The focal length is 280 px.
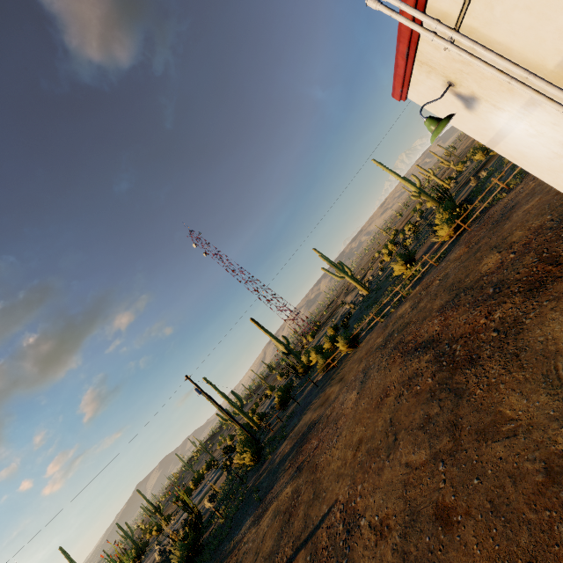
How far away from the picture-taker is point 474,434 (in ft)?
17.3

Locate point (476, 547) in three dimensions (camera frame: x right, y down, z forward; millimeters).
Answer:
(2698, 3685, 3898)

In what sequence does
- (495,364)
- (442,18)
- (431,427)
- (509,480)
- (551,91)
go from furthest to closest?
(431,427)
(495,364)
(509,480)
(442,18)
(551,91)

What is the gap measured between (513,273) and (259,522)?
45.0ft

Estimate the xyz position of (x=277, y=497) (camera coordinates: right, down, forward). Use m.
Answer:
(-0.17, 9.46, 12.34)

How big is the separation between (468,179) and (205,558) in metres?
44.4

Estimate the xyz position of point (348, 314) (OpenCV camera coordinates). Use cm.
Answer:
(861, 422, 3600)

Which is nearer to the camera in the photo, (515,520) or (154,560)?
(515,520)

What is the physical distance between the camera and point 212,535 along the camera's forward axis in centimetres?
1680

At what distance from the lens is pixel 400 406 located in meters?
8.31

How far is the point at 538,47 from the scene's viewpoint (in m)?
2.57

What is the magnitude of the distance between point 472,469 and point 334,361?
17.3 m

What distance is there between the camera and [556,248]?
23.3 feet

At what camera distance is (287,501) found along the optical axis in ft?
36.2

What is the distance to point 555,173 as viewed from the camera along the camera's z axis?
4.23m

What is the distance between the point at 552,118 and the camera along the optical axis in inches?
128

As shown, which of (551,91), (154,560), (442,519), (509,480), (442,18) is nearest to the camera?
(551,91)

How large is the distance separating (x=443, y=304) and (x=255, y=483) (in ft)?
50.5

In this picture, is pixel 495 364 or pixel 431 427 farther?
pixel 431 427

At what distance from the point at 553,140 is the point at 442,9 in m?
2.18

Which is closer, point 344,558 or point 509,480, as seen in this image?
point 509,480

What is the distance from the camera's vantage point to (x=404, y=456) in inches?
258

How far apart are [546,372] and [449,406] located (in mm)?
2116
